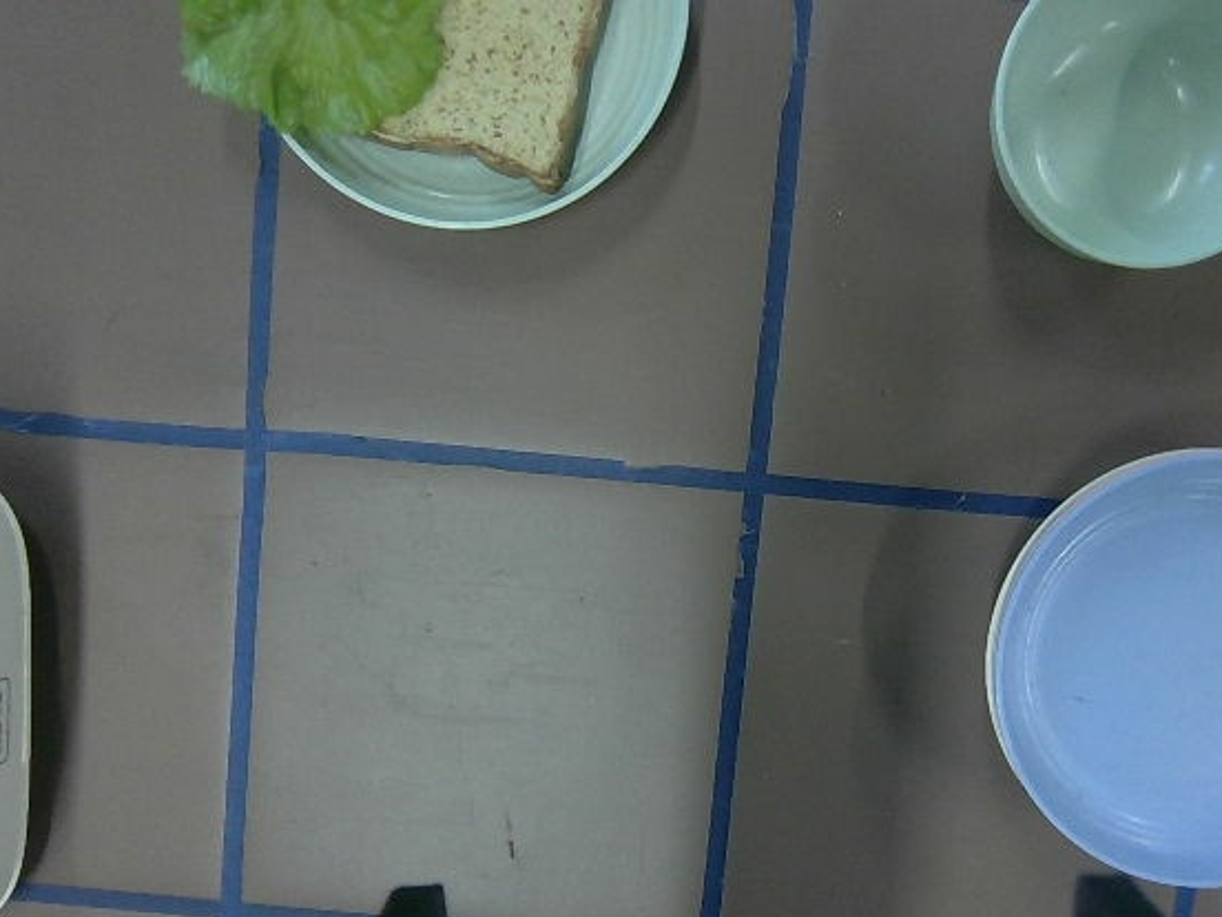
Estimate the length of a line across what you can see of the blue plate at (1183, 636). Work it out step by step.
True span ≈ 20.3 cm
Edge pixels: (1182, 452), (1182, 884)
Span in pixels = 884 − 452 = 432 px
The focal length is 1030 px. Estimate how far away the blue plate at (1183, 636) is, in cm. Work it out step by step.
Distance = focal length × true span / span in pixels = 1030 × 20.3 / 432 = 48.4 cm
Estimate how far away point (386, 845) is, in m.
0.52
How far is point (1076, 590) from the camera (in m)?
0.50
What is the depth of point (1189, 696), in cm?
50.6
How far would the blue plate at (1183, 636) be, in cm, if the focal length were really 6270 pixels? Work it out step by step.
Distance = focal length × true span / span in pixels = 6270 × 20.3 / 432 = 294.6 cm
